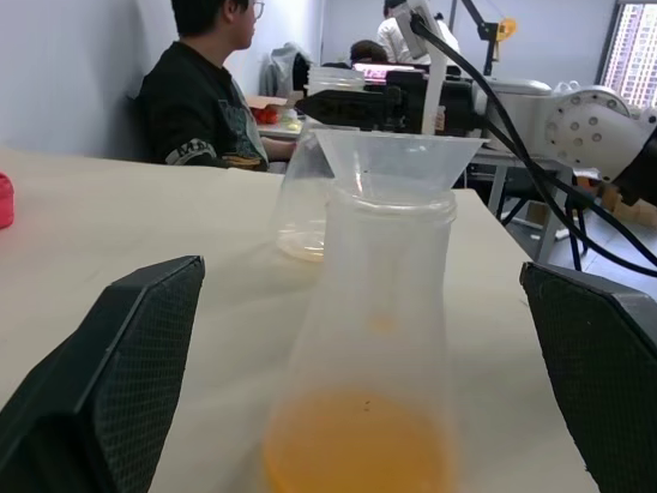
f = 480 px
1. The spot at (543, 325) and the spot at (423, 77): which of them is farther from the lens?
the spot at (423, 77)
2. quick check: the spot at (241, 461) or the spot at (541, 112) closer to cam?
the spot at (241, 461)
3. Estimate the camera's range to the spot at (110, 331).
2.5 inches
